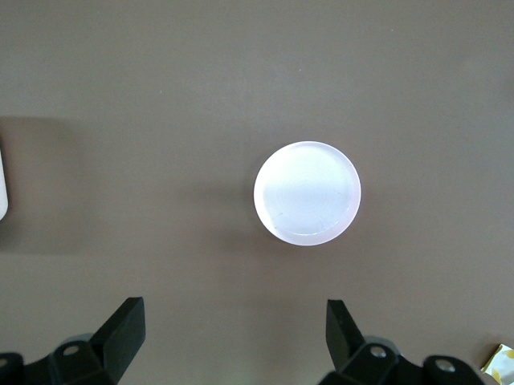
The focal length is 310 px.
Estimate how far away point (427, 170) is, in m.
0.542
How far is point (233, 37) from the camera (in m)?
0.514
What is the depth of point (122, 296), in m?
0.610
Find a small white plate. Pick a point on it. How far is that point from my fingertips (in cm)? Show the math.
Where the fingertips would meet: at (238, 306), depth ~ 16.4 cm
Small white plate: at (307, 184), depth ~ 55.3 cm
Ahead = object depth - fingertip depth = 55.3 - 16.4 = 38.9 cm
Right of the fingertips ~ 9.8 cm
Down from the fingertips ~ -7.7 cm
Straight-line distance = sqrt(ahead**2 + right**2 + down**2) = sqrt(38.9**2 + 9.8**2 + (-7.7)**2) = 40.8 cm
